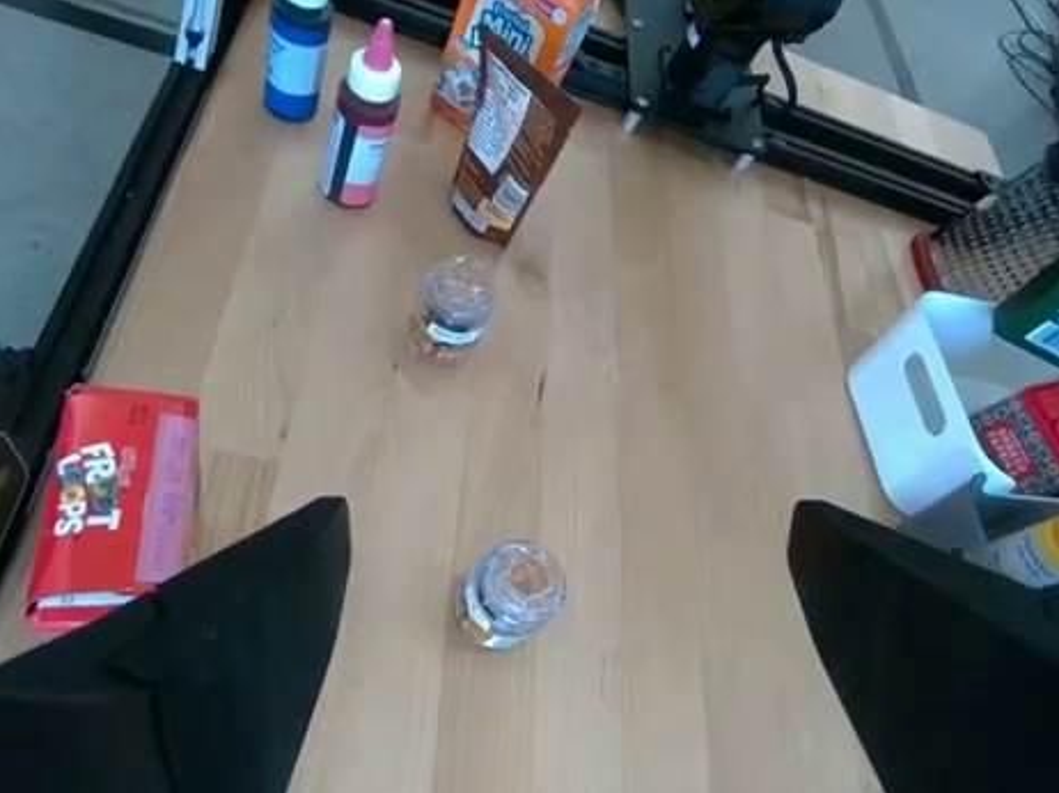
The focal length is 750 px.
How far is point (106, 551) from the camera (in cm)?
21.1
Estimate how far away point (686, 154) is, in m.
0.616
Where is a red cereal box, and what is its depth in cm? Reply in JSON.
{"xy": [122, 480], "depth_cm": 22.2}
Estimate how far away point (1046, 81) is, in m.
3.149
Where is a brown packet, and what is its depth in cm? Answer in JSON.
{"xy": [528, 113], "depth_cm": 42.0}
